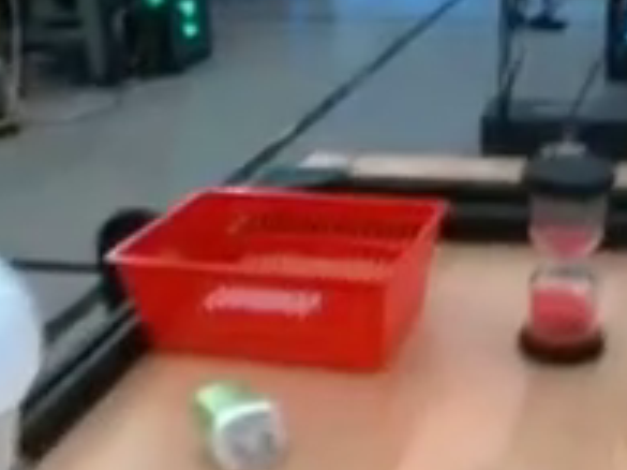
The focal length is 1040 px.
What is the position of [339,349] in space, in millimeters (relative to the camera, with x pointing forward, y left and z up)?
(530, -14, -58)

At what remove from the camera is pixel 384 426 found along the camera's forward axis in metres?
0.478

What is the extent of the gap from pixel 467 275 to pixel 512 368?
4.62 inches

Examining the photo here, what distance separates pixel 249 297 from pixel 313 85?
3.944 meters

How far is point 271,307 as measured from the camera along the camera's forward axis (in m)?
0.535

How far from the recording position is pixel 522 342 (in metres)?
0.531

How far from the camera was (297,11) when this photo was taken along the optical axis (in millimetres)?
5486

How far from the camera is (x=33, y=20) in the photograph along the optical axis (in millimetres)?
4426

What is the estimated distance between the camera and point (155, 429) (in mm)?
495

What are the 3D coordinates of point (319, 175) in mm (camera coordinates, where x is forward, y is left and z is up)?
(803, -8, 43)

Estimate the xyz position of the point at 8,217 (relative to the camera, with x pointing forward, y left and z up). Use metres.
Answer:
(3.250, 0.886, 0.042)

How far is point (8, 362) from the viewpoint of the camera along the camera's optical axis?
29.8 centimetres

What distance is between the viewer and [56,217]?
3216mm

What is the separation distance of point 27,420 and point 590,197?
0.278 meters

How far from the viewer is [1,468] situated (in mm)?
312
